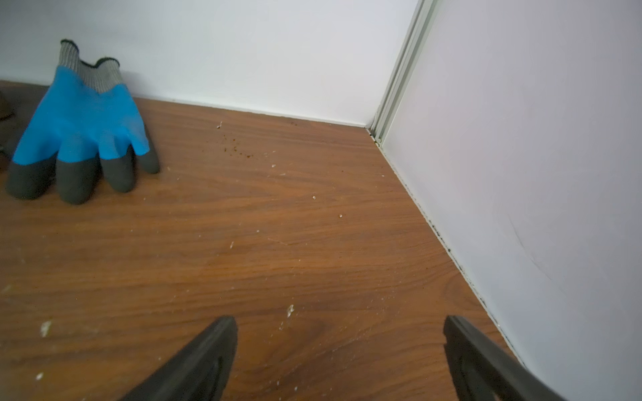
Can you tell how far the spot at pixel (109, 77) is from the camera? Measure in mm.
About 334 millimeters
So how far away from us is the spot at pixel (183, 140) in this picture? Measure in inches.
About 13.5 inches
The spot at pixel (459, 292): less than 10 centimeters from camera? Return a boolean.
False
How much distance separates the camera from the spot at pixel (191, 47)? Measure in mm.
About 374 millimeters
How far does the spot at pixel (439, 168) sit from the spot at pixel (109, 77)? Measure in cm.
About 54.9 centimeters
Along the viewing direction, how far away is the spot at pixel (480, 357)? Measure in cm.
About 6.9 centimeters
